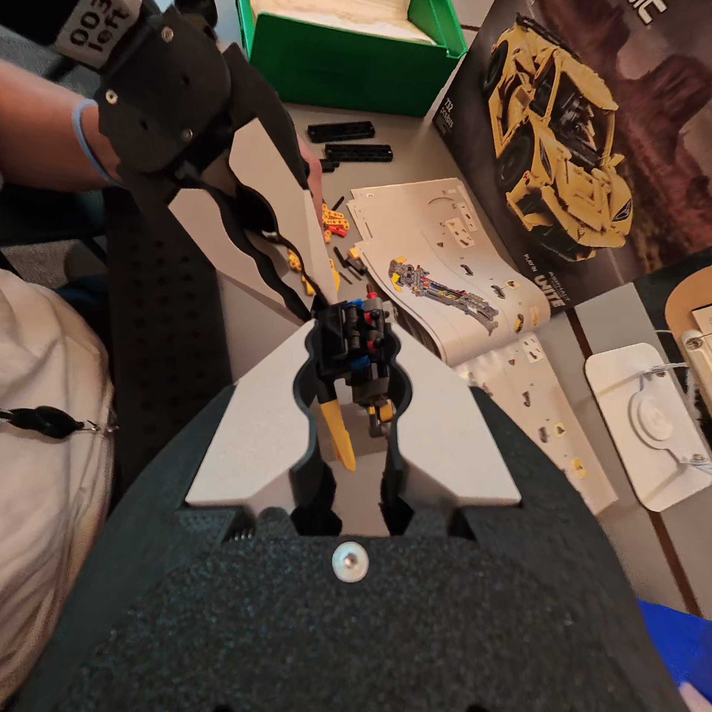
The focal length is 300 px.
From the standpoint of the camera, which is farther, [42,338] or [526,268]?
[526,268]

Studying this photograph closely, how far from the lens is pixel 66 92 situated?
266 mm

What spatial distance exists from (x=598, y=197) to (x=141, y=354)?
531 mm

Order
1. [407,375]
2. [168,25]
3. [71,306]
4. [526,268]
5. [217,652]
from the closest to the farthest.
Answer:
1. [217,652]
2. [407,375]
3. [168,25]
4. [71,306]
5. [526,268]

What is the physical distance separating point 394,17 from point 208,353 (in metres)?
0.624

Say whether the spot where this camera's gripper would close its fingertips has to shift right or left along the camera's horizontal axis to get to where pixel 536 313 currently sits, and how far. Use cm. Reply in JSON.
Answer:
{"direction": "right", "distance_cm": 23.7}

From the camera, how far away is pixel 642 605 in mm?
324

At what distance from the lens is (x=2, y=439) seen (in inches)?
8.57

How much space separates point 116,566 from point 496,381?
16.51 inches

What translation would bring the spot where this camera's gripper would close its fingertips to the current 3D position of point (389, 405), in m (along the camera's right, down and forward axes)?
(0.020, 0.043, 0.017)

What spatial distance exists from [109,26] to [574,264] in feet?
1.583

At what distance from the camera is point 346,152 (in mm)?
436

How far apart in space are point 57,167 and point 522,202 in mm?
546

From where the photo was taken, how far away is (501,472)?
0.223 ft

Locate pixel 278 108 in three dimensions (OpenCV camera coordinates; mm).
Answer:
(-37, -120, 145)

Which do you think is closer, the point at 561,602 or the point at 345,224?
the point at 561,602

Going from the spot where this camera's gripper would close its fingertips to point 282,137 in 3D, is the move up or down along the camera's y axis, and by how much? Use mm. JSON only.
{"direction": "up", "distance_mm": 92}

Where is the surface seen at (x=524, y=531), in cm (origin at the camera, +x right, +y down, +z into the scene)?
(3.2, 3.4, 5.7)

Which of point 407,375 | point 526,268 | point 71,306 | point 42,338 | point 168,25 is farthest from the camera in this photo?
point 526,268

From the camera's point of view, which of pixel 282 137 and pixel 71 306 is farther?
pixel 71 306

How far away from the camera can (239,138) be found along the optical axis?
0.148m

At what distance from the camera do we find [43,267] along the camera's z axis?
0.950 meters

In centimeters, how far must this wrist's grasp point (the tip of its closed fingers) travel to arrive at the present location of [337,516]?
24.5

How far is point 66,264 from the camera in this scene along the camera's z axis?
93.2 centimetres

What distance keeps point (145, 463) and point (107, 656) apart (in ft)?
0.922

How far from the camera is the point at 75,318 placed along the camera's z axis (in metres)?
0.329

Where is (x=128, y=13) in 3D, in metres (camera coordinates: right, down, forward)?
(-0.100, -0.151, 0.132)
